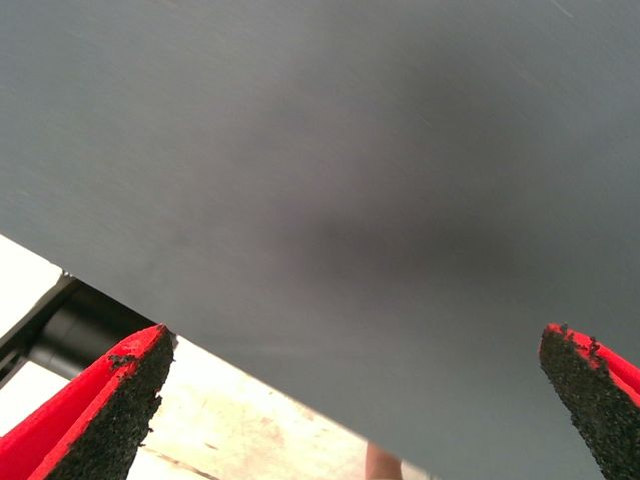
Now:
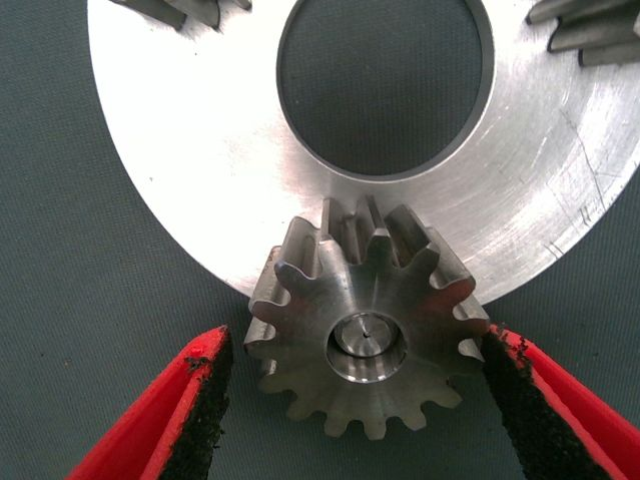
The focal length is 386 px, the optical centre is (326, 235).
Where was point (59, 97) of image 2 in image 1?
out of view
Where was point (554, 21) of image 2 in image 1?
out of view
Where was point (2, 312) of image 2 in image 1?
out of view
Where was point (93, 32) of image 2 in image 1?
out of view
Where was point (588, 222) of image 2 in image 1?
out of view
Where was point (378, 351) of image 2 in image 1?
out of view
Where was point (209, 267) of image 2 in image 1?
out of view
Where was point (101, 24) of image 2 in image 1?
out of view
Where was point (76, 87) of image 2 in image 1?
out of view
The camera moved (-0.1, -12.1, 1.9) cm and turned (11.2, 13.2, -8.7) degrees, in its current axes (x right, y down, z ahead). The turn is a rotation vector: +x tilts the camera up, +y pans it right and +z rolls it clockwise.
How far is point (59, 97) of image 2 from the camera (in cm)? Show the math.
Match in image 1: out of view, so can't triangulate
Depth ≈ 9.6 cm
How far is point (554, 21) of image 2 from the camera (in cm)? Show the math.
Match in image 1: out of view, so can't triangulate
Depth ≈ 8.4 cm
